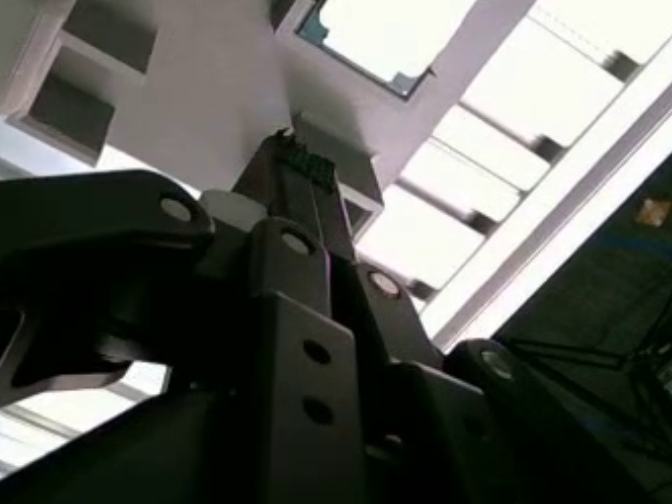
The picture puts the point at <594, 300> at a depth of 142.3 cm.
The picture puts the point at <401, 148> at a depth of 31.3 cm.
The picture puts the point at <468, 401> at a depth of 10.5 cm.
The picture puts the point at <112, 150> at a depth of 30.2 cm.
